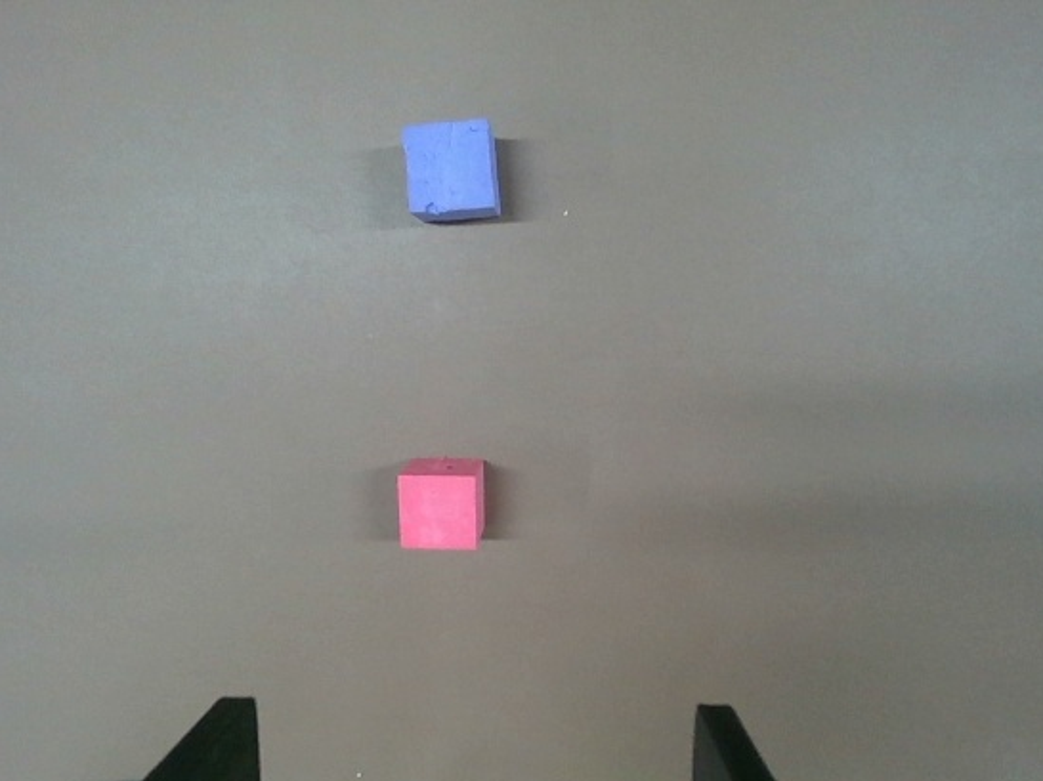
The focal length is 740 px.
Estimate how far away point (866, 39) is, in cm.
53.8
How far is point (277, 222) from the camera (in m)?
0.58
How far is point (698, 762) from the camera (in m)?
0.15
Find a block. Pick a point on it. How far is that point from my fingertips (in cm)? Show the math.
Where the fingertips would meet: pixel (477, 746), depth ≈ 16.4 cm
Block: pixel (451, 153), depth ≈ 51.3 cm
Ahead = object depth - fingertip depth = 51.3 - 16.4 = 34.9 cm
Right of the fingertips ≈ -4.0 cm
Down from the fingertips ≈ -28.0 cm
Distance = sqrt(ahead^2 + right^2 + down^2) = sqrt(34.9^2 + (-4.0)^2 + (-28.0)^2) = 44.9 cm
